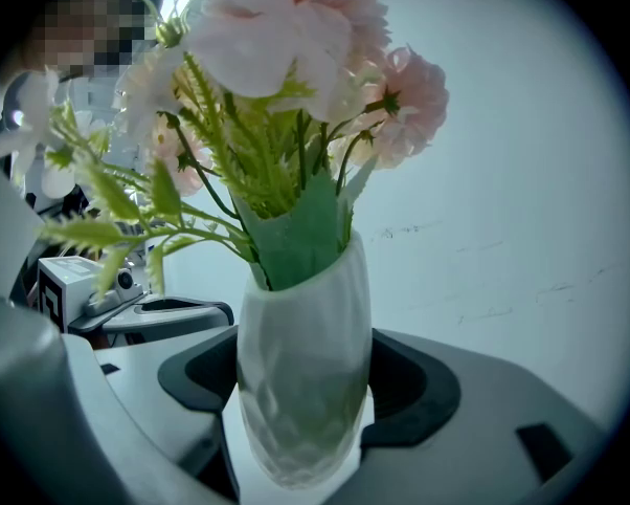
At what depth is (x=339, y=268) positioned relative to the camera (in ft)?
0.202

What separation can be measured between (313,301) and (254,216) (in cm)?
4.0

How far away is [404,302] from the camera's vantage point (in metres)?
0.306

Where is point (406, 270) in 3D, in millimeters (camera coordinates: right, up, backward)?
(193, -38, -309)

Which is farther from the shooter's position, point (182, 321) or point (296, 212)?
point (182, 321)

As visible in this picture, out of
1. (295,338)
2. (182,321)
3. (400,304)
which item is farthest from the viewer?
(400,304)

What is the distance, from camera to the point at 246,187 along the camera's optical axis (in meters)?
0.056

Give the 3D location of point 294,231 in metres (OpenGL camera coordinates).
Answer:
(-0.008, 0.008, -0.061)

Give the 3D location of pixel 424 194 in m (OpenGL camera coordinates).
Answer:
(0.235, 0.125, -0.294)

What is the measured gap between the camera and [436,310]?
0.271m

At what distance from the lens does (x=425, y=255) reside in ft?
0.960

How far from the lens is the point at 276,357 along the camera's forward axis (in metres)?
0.050

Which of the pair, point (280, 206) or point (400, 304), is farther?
point (400, 304)

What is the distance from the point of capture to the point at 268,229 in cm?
6.0

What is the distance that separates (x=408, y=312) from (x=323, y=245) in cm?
33.3

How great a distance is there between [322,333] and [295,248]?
0.110 feet

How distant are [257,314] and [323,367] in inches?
1.24

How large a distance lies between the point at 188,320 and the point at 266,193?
0.333 feet

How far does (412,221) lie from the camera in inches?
12.04

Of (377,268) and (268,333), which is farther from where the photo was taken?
(377,268)

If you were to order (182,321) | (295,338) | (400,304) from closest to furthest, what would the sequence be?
1. (295,338)
2. (182,321)
3. (400,304)

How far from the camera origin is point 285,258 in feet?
0.204

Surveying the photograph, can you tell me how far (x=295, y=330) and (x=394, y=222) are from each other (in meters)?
0.333
